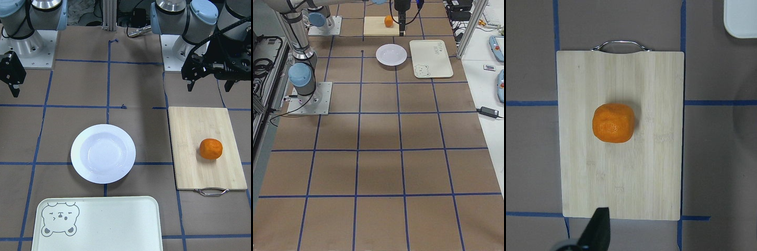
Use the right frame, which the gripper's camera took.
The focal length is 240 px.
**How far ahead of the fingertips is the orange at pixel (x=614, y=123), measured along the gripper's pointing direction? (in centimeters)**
about 25.4 centimeters

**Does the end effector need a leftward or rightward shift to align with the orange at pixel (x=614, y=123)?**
left

